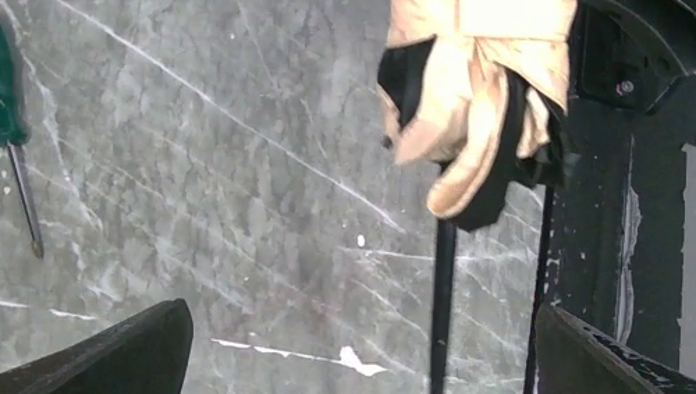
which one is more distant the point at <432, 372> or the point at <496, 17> the point at <432, 372>
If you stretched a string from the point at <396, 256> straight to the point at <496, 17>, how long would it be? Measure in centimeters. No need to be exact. about 24 cm
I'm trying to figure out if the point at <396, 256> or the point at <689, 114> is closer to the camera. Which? the point at <396, 256>
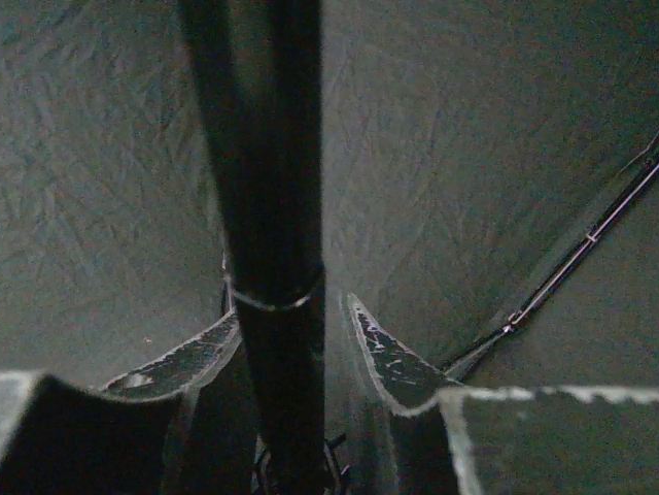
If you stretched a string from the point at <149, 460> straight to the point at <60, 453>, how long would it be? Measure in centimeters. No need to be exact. about 2 cm
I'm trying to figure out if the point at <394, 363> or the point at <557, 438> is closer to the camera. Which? the point at <557, 438>
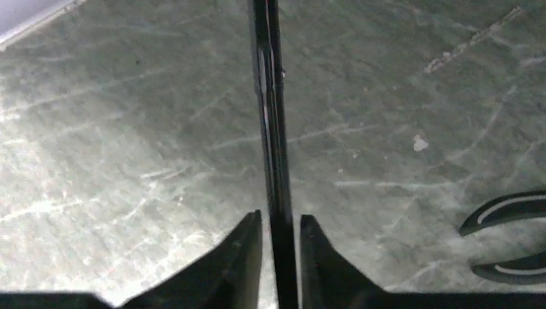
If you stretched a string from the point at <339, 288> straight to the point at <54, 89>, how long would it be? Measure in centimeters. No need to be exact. about 39 cm
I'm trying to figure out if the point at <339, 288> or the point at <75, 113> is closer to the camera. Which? the point at <339, 288>
